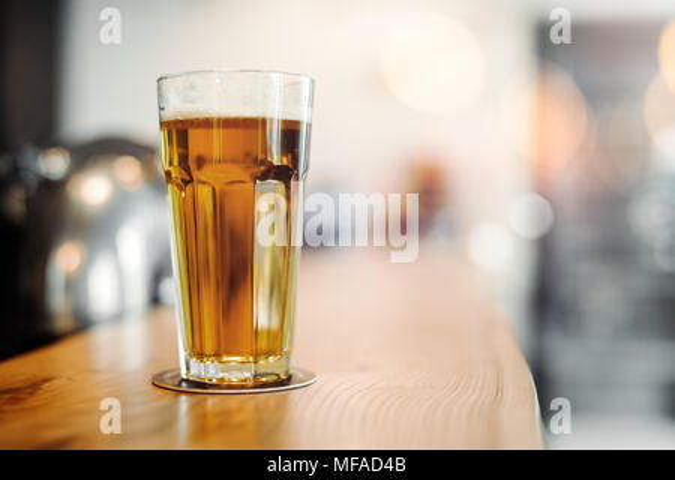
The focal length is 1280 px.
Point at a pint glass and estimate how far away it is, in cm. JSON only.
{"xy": [227, 215], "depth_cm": 70.0}
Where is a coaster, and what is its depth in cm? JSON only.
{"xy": [231, 389], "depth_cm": 64.7}
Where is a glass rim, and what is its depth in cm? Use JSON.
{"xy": [234, 72], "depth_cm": 67.4}
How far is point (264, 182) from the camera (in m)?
0.699
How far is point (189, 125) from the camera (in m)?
0.690
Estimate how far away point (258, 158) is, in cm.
69.3
